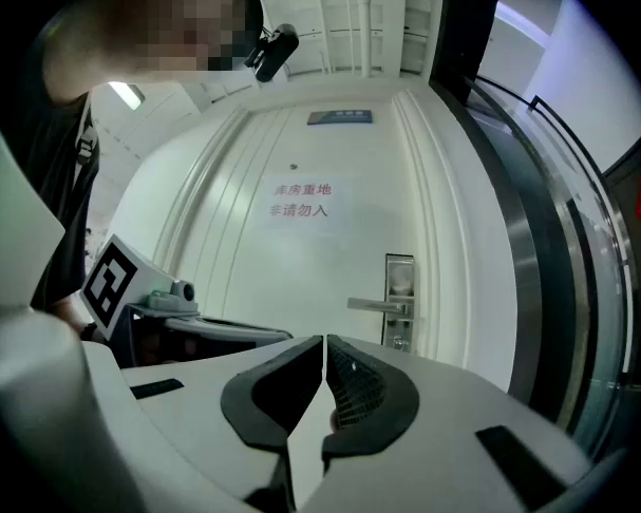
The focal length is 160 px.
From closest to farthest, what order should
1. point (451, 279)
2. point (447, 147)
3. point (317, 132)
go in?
point (451, 279) < point (447, 147) < point (317, 132)

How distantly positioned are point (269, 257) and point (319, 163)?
0.32 meters

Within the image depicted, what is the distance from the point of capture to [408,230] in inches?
14.08

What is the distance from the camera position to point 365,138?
0.46 m

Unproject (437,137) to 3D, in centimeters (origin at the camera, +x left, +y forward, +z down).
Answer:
(-37.2, 37.0, -38.0)

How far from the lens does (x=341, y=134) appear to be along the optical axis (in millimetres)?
482

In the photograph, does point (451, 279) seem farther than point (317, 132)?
No

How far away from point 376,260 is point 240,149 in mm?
640

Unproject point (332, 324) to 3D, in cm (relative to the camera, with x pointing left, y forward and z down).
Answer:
(-2.5, 33.1, 14.9)

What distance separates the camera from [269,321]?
34.9 centimetres

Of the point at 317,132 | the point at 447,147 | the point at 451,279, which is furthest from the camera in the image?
the point at 317,132

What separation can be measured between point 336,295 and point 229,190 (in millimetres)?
463

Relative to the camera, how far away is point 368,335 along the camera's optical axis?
12.32 inches

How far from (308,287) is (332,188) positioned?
0.897 ft

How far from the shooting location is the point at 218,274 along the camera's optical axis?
39.3cm

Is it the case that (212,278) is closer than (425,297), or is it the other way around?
(425,297)

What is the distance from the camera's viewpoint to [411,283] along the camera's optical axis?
0.32 m

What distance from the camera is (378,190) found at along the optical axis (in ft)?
1.31

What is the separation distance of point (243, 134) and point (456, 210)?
0.81 m

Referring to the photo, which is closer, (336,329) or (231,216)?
(336,329)

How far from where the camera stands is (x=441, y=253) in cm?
29.3

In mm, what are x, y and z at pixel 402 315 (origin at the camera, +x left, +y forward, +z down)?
(-172, 300, 122)

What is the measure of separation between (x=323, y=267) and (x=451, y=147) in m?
0.55
